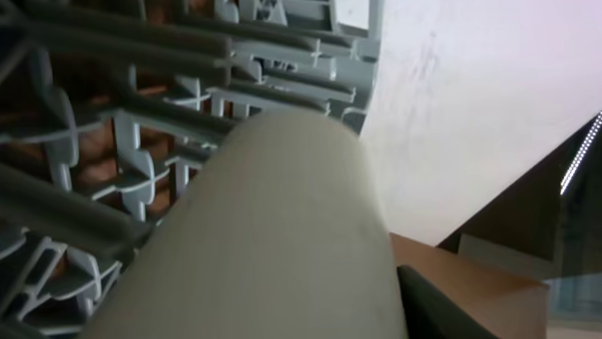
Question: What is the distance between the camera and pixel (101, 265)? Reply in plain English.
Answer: 16.1 cm from the camera.

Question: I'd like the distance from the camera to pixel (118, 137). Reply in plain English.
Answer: Around 16.8 cm.

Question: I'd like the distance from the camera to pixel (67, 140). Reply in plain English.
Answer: Estimated at 13.2 cm.

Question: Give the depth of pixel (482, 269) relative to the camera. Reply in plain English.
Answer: I'd say 120.1 cm.

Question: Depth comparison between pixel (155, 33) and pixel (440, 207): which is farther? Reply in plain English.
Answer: The more distant is pixel (440, 207).

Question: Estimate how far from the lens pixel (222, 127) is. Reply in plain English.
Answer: The camera is 14.7 cm from pixel (222, 127).

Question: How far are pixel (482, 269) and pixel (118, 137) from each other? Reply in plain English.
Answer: Roughly 135.5 cm.

